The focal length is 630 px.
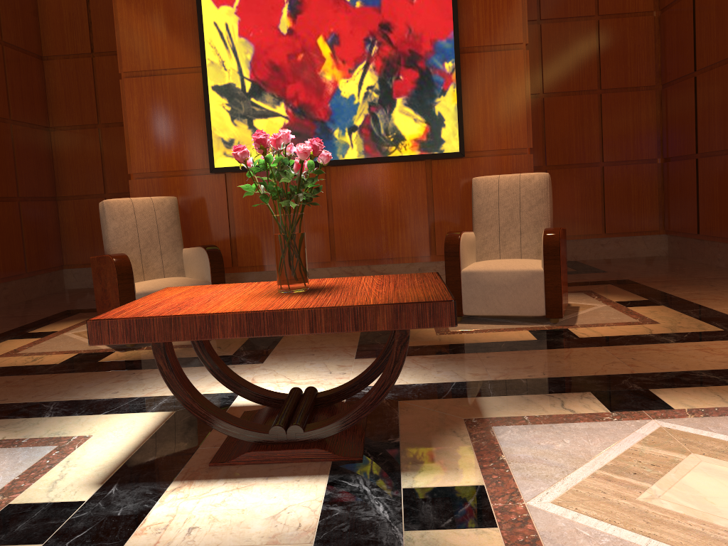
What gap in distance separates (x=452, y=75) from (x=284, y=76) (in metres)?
1.29

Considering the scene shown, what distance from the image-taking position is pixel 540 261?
4.18 meters

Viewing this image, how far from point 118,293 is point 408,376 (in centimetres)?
202

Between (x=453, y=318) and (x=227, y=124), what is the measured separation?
3.48 m

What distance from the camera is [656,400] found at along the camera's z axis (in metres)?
2.48

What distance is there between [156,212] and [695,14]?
533cm

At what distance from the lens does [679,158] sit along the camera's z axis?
6646 mm

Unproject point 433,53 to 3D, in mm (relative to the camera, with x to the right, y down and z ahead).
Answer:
(529, -1483, 4811)

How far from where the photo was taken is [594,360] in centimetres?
310

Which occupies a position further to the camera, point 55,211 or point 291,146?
point 55,211

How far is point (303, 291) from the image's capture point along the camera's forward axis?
232 centimetres

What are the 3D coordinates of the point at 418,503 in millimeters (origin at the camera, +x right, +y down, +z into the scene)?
(153, 719, 1770)

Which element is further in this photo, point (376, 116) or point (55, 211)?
point (55, 211)

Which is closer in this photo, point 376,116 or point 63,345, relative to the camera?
point 63,345

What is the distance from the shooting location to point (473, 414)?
245 cm

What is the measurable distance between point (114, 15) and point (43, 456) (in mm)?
3830

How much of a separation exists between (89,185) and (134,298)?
3.84m

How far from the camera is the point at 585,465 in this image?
1.95 metres

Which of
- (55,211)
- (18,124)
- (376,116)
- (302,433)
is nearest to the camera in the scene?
(302,433)

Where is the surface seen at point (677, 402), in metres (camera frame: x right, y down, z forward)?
(1.21, 0.60, 2.44)

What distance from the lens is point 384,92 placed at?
4.85 metres

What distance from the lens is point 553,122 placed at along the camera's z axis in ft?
23.0

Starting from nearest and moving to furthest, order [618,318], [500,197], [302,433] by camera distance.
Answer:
[302,433] → [618,318] → [500,197]
